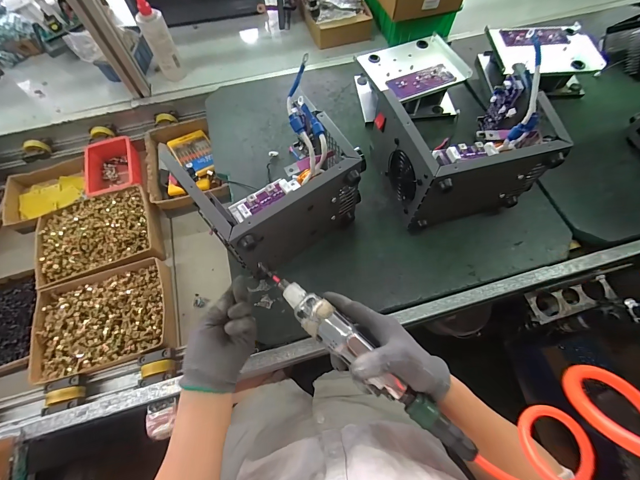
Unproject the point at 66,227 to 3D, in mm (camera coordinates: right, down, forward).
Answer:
(-499, -24, 579)

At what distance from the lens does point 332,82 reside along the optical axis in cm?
68.4

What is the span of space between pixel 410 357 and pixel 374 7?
2.876 feet

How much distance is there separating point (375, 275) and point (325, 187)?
182 millimetres

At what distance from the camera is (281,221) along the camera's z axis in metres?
0.394

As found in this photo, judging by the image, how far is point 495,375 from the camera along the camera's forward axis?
3.701 feet

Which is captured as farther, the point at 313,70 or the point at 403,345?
the point at 313,70

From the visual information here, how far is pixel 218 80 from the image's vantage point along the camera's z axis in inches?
28.85

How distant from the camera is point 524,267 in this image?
1.565 ft

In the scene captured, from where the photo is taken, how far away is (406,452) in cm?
37.5

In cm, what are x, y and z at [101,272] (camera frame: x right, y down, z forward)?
(-40.3, 5.9, 54.3)

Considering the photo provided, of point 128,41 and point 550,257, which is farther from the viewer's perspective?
point 128,41

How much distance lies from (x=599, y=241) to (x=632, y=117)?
0.883ft

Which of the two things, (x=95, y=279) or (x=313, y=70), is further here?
(x=313, y=70)

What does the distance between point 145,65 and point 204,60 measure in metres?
0.141

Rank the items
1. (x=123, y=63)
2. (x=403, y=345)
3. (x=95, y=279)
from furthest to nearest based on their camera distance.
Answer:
(x=123, y=63) > (x=95, y=279) > (x=403, y=345)

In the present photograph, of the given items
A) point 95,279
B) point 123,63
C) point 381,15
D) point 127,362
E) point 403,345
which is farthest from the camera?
point 381,15

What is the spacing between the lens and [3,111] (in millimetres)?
714

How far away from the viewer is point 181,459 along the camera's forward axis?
0.325 meters

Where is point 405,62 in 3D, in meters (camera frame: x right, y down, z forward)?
(0.178, -0.370, 0.613)

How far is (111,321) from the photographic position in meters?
0.504

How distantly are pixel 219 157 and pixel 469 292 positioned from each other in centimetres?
51.9

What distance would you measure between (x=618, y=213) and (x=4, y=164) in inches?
48.16
